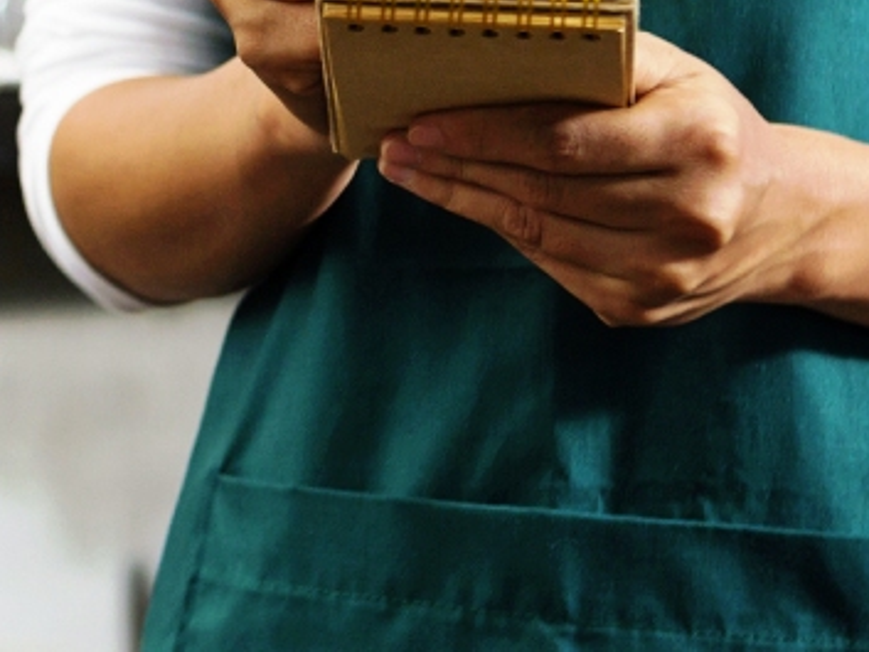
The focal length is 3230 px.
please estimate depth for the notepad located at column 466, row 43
Roughly 853 mm.
